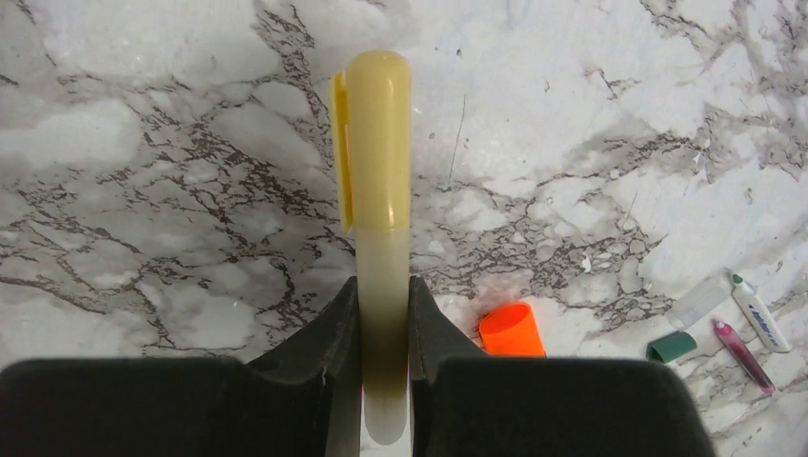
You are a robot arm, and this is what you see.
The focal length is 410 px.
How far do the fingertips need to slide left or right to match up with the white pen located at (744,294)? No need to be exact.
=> 23 centimetres right
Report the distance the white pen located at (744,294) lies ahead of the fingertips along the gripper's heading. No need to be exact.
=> approximately 6 centimetres
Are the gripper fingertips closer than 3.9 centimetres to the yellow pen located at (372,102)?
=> no
